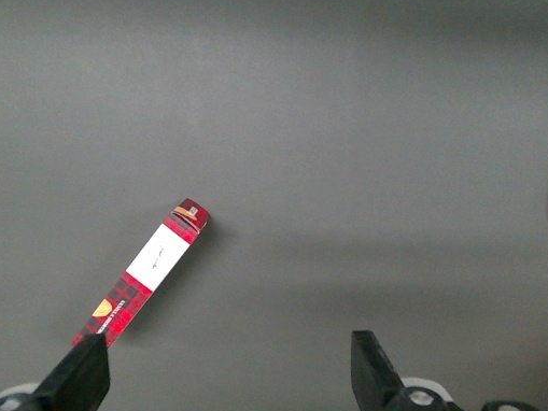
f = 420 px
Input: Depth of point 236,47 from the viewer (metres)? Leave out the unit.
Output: 0.531
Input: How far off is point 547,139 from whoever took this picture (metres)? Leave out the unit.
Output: 0.568
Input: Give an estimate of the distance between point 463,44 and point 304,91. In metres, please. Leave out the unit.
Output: 0.213
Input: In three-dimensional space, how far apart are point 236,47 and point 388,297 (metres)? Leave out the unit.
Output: 0.395
